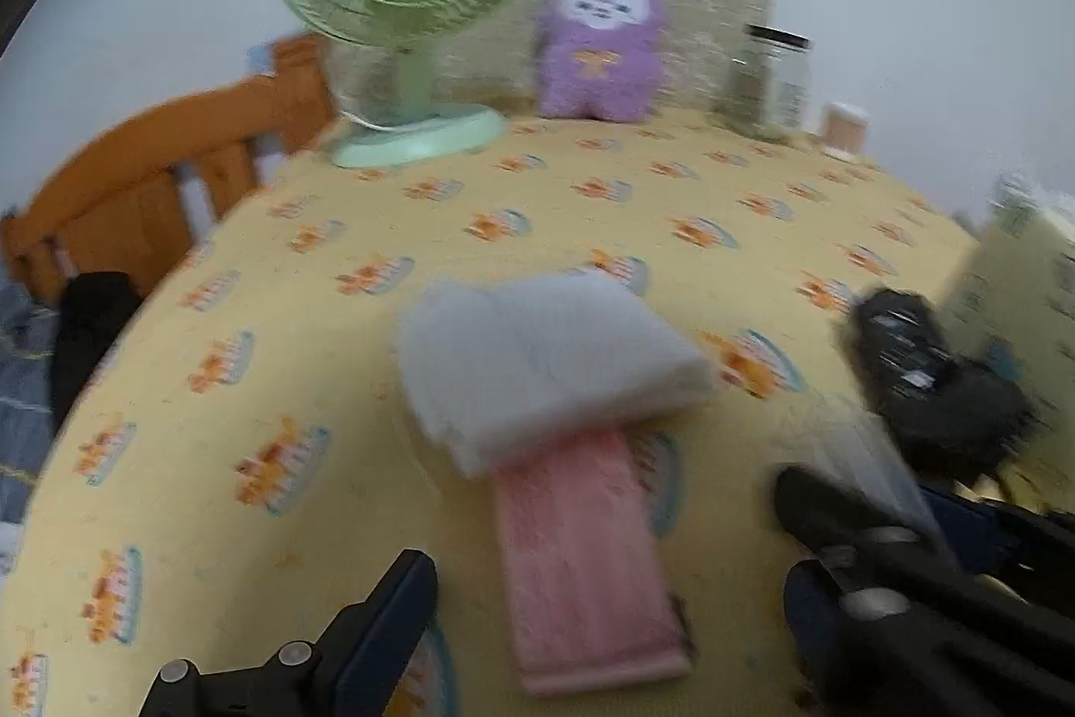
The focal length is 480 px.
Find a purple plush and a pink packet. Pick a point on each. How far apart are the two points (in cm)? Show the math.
Purple plush: pixel (603, 15), depth ≈ 35.9 cm
Pink packet: pixel (594, 621), depth ≈ 10.7 cm
Offset across the image ≈ 47.2 cm
Depth offset = 35.9 - 10.7 = 25.2 cm
Total distance = sqrt(offset across the image^2 + depth offset^2) = sqrt(47.2^2 + 25.2^2) = 53.5 cm
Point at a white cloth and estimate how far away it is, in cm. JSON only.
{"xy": [508, 368], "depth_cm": 13.2}
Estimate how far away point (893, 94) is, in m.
0.49
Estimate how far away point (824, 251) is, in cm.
26.7
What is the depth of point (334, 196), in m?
0.28
